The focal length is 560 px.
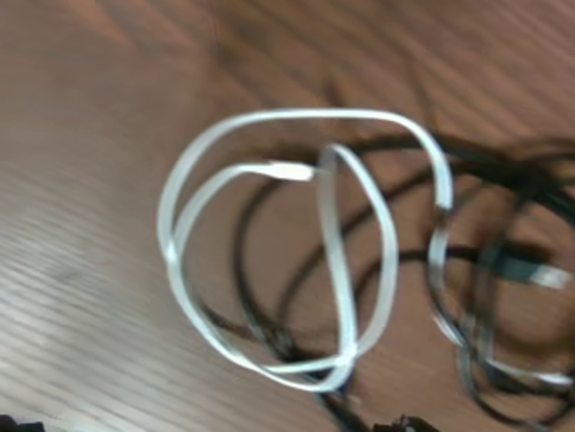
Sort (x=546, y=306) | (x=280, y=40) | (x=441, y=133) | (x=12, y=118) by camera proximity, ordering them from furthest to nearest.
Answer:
(x=546, y=306), (x=441, y=133), (x=280, y=40), (x=12, y=118)

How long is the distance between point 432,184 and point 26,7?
0.680 ft

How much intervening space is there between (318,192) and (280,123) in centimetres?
3.8

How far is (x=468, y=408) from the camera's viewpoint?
1.045ft

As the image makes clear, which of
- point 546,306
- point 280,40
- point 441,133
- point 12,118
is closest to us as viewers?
point 12,118

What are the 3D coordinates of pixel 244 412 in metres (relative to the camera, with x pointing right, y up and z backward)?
(-0.023, -0.103, -0.289)

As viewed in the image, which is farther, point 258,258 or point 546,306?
point 546,306

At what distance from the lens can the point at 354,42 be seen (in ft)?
0.896

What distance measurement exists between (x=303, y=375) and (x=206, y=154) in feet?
0.410

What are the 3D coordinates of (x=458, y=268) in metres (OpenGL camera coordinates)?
(0.087, -0.028, -0.304)

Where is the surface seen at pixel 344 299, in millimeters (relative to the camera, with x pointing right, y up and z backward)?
(28, -43, -292)

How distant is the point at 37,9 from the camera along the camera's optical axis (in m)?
0.238

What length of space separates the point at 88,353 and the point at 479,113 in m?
0.226

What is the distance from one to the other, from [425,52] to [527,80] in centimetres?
5.4

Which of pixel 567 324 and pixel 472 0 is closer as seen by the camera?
pixel 472 0

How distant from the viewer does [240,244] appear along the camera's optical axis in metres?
0.275

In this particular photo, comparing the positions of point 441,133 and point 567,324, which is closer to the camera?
point 441,133

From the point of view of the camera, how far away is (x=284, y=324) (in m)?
0.286

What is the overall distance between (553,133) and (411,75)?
8.1 centimetres

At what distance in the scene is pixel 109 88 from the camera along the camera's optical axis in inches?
9.84

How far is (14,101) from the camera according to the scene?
0.241 meters

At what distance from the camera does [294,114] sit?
0.272m

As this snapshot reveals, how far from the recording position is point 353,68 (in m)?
0.275
